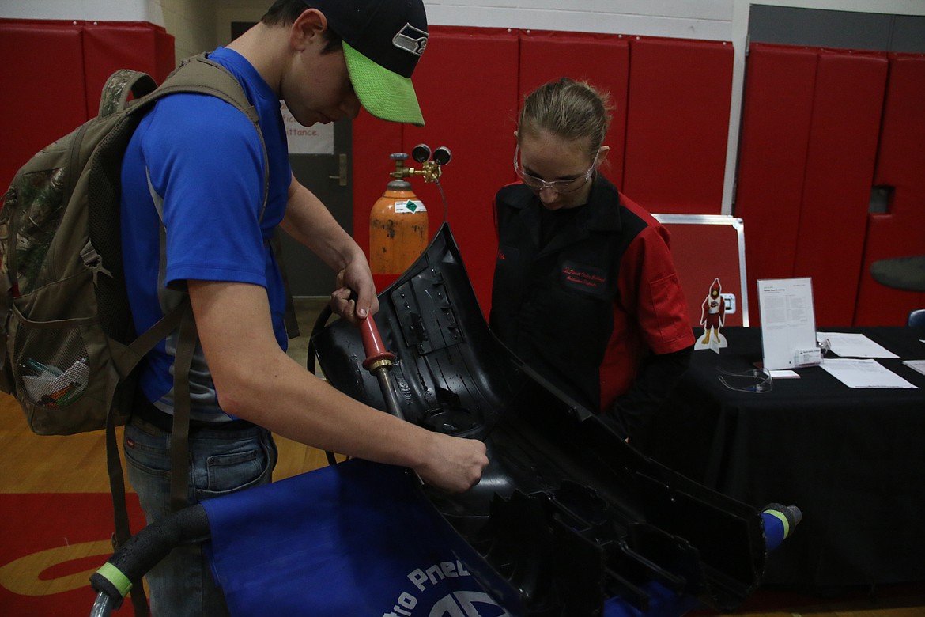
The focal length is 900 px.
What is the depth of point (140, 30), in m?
3.558
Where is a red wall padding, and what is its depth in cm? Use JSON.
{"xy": [810, 168], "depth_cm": 408.7}
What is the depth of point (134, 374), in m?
1.456
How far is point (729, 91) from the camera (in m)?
3.920
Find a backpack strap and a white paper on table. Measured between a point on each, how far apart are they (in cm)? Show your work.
Backpack strap: pixel (181, 413), depth ≈ 139.4 cm
White paper on table: pixel (864, 374), depth ≈ 254.1 cm
Difference across the image ≈ 156.3 cm
Depth difference = 254.1 - 139.4 = 114.7 cm
Distance = √(difference across the image² + depth difference²) = √(156.3² + 114.7²) = 193.9 cm
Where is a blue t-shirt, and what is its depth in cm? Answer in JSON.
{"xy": [201, 213], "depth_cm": 124.8}
